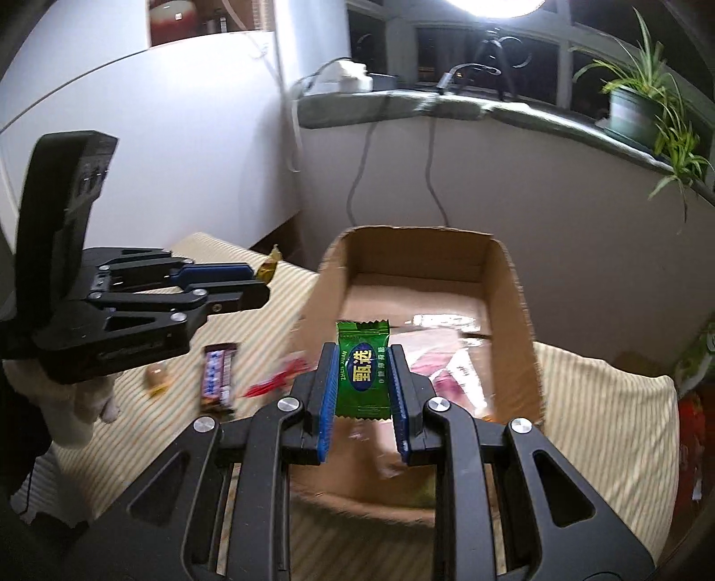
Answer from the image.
The spot at pixel x=151, y=230 has a depth from the camera of 400 mm.
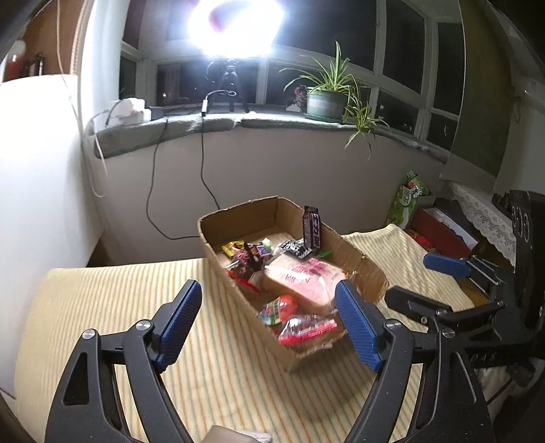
The spot at pixel x=144, y=150 has a depth from the camera of 460 mm.
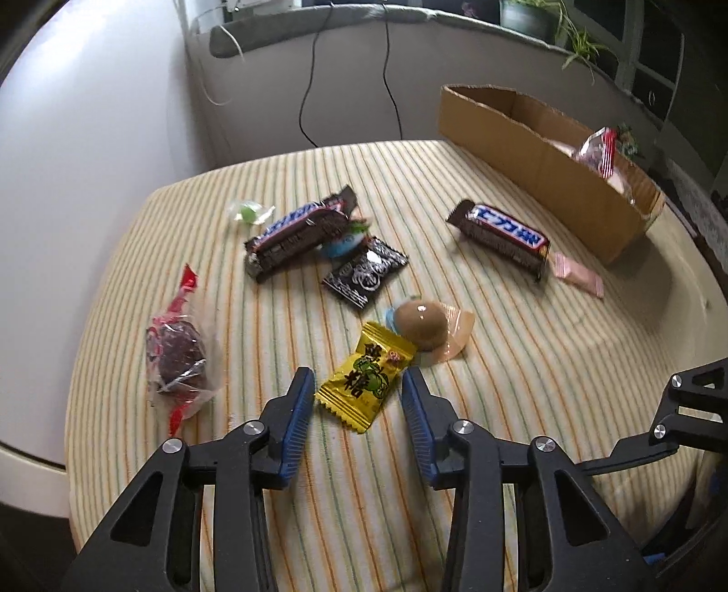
The spot at pixel x=205, y=176 has a depth from the camera of 239 mm.
